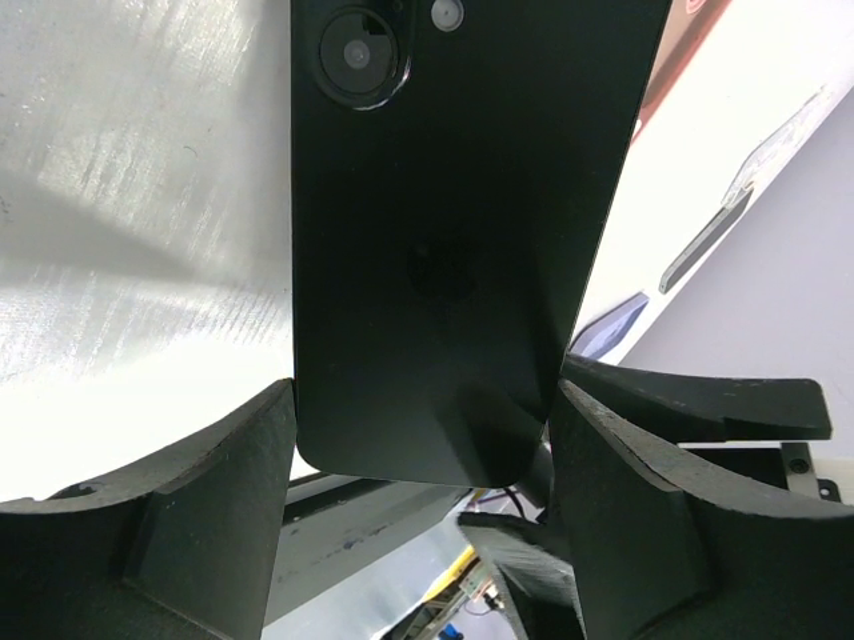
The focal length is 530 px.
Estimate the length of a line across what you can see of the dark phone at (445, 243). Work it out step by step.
Actual size ≈ 6.6 cm
Opposite edges: (294, 243), (597, 243)
Apparent size = 597 - 294 = 303 px
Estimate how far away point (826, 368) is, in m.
0.743
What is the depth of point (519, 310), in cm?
12.4
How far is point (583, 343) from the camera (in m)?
0.504
